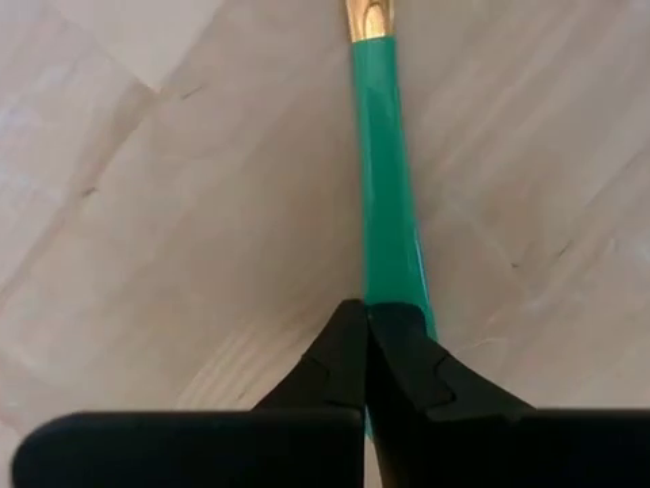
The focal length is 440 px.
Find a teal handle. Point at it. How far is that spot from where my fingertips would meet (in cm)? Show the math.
Where the fingertips would meet: at (365, 325), depth ~ 11.0 cm
Teal handle: at (392, 232), depth ~ 9.4 cm
Ahead = object depth - fingertip depth = 9.4 - 11.0 = -1.6 cm
Right of the fingertips ~ 0.4 cm
Down from the fingertips ~ -2.2 cm
Straight-line distance = sqrt(ahead**2 + right**2 + down**2) = sqrt((-1.6)**2 + 0.4**2 + (-2.2)**2) = 2.7 cm
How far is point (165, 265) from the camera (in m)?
0.10
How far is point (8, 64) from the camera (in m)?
0.09
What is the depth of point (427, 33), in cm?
8.7
